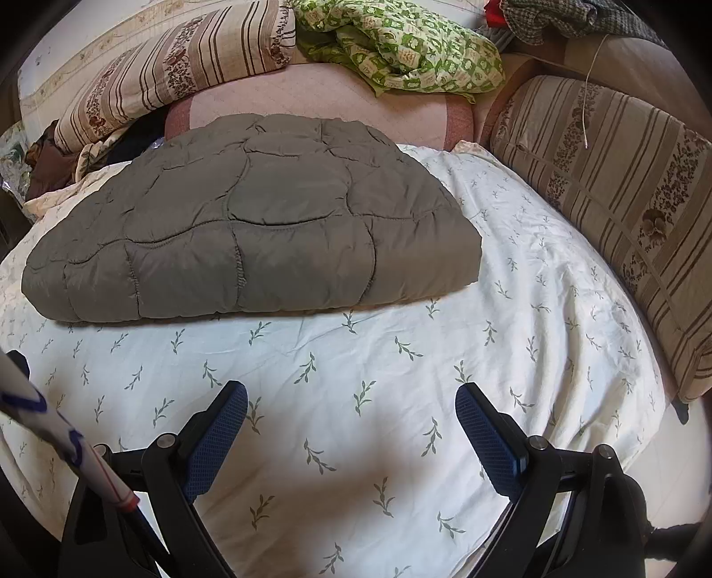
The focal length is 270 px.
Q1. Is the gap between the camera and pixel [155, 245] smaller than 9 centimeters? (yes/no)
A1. No.

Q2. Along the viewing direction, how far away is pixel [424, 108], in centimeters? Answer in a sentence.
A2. Measured from the camera, pixel [424, 108] is 51.2 centimeters away.

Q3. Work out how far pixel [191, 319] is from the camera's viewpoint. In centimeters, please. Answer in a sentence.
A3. The estimated depth of pixel [191, 319] from the camera is 22.4 centimeters.

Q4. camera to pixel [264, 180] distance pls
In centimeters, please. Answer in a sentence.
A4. The distance from the camera to pixel [264, 180] is 19.9 centimeters.

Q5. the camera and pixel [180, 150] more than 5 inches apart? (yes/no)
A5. Yes.

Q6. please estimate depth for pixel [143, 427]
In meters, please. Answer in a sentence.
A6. Measured from the camera, pixel [143, 427] is 0.150 meters away.

